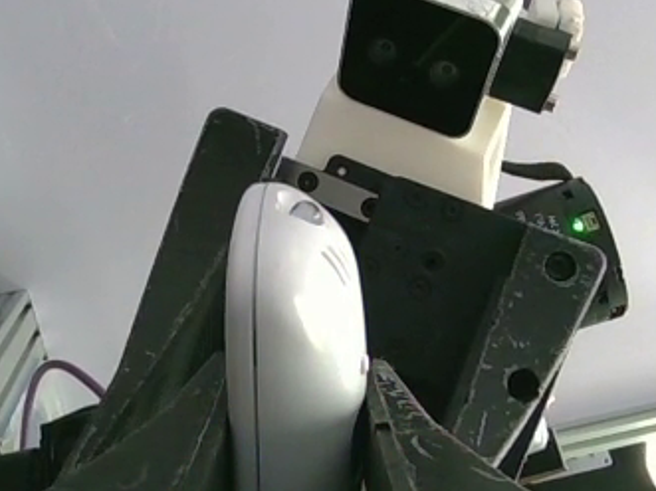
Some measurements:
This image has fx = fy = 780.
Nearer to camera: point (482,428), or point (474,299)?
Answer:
Point (482,428)
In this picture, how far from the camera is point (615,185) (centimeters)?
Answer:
80.6 cm
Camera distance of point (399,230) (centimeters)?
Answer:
21.1 cm
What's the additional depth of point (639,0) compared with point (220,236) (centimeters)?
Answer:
55.2 cm
